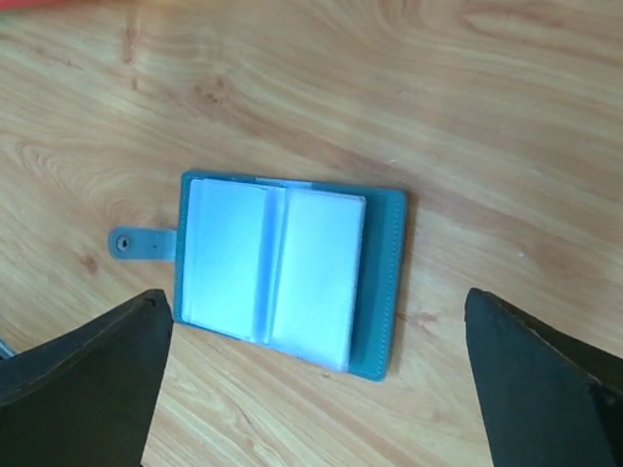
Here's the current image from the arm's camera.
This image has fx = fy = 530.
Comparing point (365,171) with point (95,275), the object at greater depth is point (95,275).
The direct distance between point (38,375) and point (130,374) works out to 1.3 inches.
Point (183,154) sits 14.2 inches from the camera.
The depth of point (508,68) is 10.2 inches.
